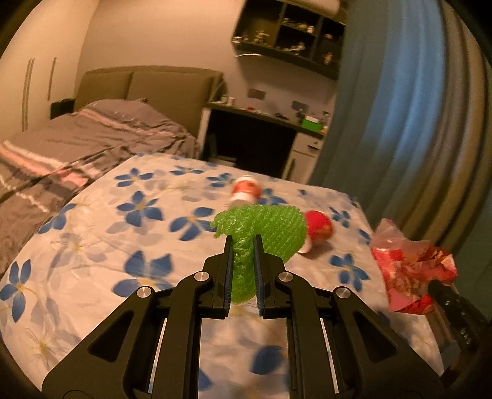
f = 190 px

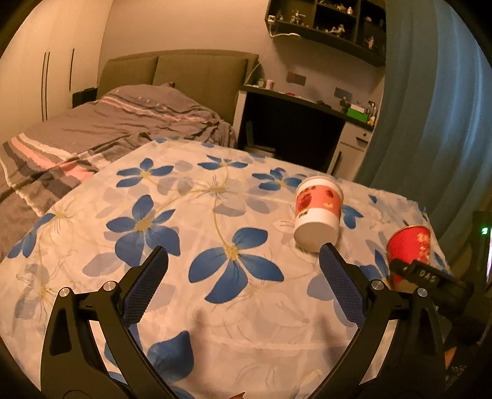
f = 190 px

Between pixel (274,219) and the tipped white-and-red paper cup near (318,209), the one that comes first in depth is the tipped white-and-red paper cup near (318,209).
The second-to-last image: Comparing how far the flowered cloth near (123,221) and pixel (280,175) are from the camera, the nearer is the flowered cloth near (123,221).
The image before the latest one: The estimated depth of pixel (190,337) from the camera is four centimetres.
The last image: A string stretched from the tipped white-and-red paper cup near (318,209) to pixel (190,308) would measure seventeen centimetres.
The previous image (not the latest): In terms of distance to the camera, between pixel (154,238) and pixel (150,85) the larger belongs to pixel (150,85).
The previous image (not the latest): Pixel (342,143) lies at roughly one hundred two centimetres from the camera.
